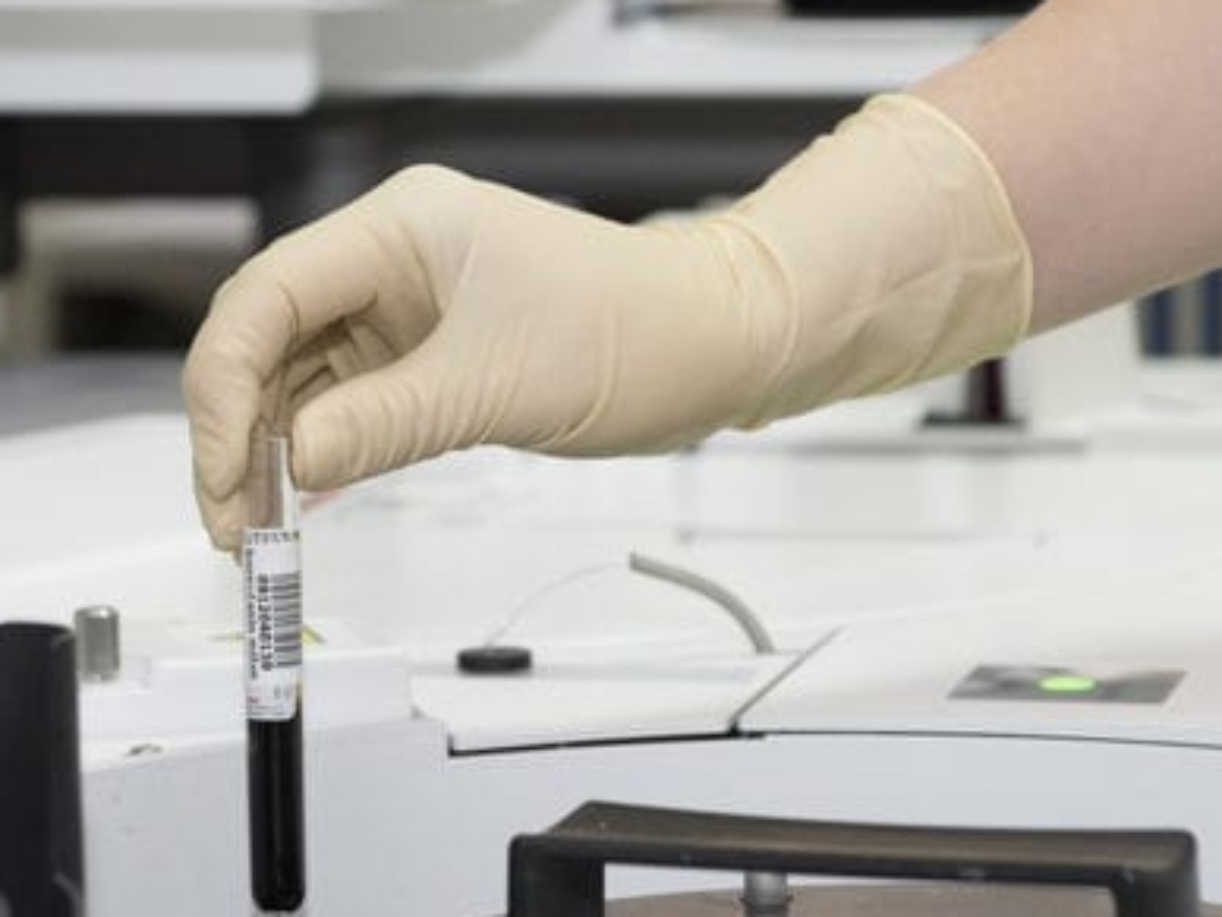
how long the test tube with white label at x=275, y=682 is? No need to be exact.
about 11 cm
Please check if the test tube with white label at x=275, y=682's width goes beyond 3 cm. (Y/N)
N
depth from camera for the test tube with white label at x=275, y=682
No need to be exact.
about 132 cm
